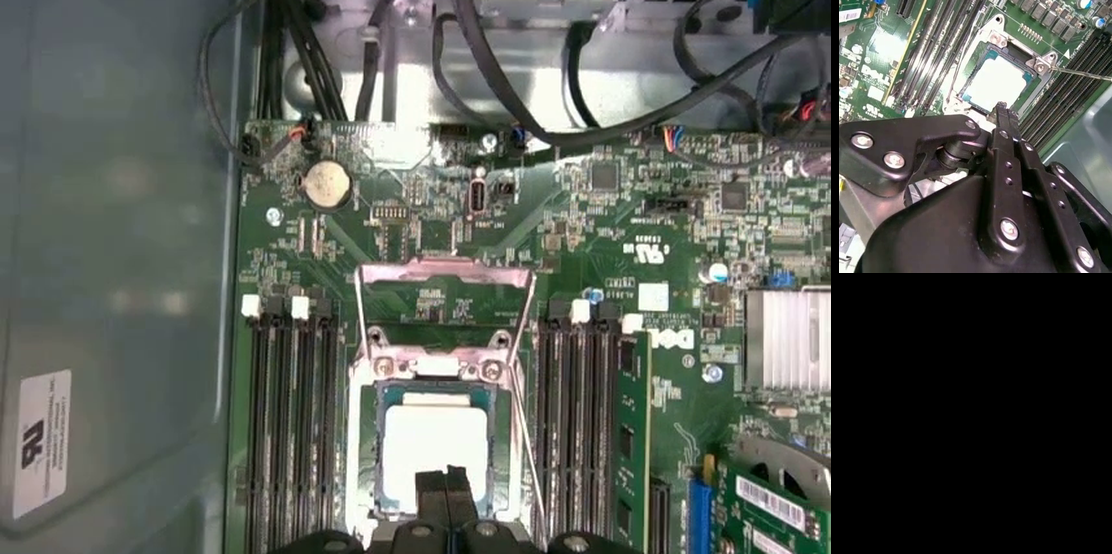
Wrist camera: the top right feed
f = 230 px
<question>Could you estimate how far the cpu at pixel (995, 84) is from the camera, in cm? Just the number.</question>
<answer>20.1</answer>
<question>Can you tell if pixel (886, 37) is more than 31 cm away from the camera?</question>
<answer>No.</answer>
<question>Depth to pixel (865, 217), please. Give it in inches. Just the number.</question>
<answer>2.5</answer>
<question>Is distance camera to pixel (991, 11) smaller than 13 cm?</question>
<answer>No.</answer>
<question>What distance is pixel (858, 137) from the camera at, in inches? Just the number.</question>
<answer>2.9</answer>
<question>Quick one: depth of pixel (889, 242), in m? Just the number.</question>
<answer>0.052</answer>
